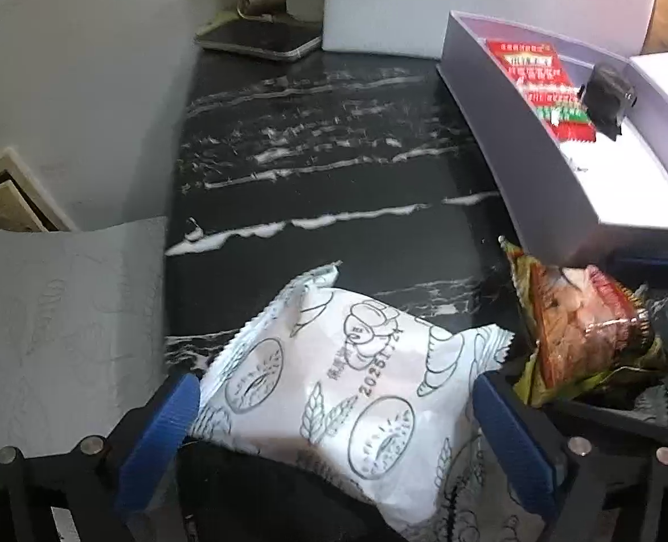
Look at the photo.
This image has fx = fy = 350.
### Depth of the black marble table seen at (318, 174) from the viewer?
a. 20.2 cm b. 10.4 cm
a

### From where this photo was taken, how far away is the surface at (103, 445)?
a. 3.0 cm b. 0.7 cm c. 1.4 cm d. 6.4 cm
d

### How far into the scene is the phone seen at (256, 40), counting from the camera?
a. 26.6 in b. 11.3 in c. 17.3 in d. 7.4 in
b

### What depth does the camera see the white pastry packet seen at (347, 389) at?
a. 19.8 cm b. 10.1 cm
b

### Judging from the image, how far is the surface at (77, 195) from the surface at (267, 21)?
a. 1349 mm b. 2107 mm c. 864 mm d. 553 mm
d

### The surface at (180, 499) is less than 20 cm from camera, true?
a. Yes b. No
a

